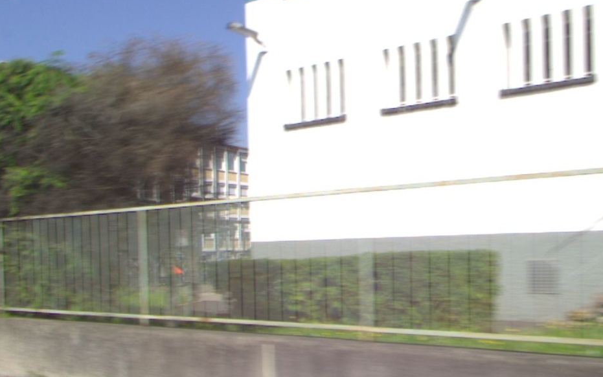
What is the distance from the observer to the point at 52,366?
6.75 m

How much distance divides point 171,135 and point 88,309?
78.6 inches

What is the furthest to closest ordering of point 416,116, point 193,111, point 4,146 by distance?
point 416,116
point 4,146
point 193,111

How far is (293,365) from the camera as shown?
474 cm

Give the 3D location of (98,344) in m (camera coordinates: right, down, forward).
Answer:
(-1.95, 1.46, 6.26)

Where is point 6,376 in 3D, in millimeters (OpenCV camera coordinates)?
(-3252, 2018, 7275)

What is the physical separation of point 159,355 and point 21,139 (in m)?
3.10

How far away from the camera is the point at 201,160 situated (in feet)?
20.8

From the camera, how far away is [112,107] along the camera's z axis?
21.4ft

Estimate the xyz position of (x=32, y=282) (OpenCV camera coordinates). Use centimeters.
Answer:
(-299, 103, 744)

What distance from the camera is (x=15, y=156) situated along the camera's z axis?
750cm

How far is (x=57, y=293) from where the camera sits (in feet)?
23.5

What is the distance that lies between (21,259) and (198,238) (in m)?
2.99

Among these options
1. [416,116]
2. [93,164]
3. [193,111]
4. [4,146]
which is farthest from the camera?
[416,116]

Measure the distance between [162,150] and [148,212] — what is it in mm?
1548

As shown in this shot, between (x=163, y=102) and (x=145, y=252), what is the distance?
4.42 feet

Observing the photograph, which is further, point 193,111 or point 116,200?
point 116,200

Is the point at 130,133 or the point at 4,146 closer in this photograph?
the point at 130,133

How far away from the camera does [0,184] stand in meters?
7.92

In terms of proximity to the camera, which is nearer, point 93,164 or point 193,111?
point 193,111

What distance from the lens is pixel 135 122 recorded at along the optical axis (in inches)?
252

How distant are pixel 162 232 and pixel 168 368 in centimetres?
156

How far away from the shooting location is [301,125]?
11.3 m
